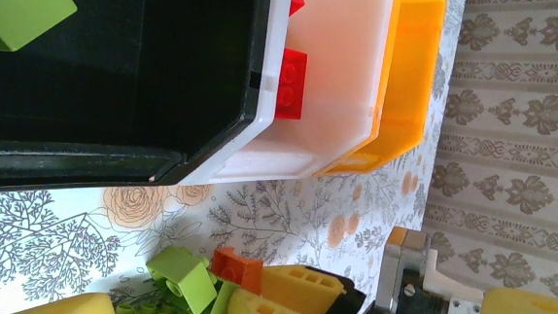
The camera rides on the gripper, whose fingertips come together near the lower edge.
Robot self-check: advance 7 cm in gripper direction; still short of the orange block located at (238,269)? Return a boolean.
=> True
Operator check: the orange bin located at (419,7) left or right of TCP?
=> right
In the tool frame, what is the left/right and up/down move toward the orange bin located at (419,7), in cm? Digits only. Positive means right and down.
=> (11.5, -5.5)
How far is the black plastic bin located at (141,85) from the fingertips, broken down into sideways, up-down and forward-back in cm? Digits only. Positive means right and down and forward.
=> (-7.9, -2.6, 12.5)
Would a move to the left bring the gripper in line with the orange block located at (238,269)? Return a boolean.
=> True
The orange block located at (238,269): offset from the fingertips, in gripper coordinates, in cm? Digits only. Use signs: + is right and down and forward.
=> (-3.6, 9.9, 12.8)
